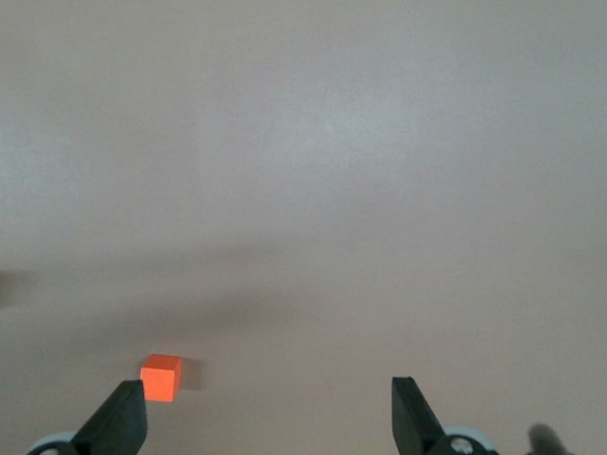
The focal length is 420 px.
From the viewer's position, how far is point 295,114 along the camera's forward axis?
2.034 ft

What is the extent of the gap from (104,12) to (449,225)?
595mm

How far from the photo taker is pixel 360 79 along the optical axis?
24.35 inches

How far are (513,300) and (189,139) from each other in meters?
0.563

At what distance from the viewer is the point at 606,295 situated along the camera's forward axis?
2.221ft

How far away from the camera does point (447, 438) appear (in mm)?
108

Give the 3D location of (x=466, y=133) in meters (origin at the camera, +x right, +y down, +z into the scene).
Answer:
(0.246, -0.141, 0.635)

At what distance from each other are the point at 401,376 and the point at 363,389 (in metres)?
0.065

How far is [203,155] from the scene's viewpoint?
0.620 metres

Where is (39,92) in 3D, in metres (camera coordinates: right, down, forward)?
(-0.382, -0.196, 0.598)

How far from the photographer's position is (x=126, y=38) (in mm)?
595

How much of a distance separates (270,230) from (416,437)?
1.737 ft

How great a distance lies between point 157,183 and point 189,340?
0.814ft

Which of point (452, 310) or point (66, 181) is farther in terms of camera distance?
point (452, 310)

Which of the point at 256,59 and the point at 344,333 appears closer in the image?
the point at 256,59

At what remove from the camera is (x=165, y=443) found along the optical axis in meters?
0.672

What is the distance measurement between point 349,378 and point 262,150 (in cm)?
38.6

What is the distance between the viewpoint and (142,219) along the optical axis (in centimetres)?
62.7

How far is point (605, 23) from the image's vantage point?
2.050ft

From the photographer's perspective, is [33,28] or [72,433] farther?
[72,433]

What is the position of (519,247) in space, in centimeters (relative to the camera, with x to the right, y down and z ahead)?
(33.9, 3.1, 66.0)
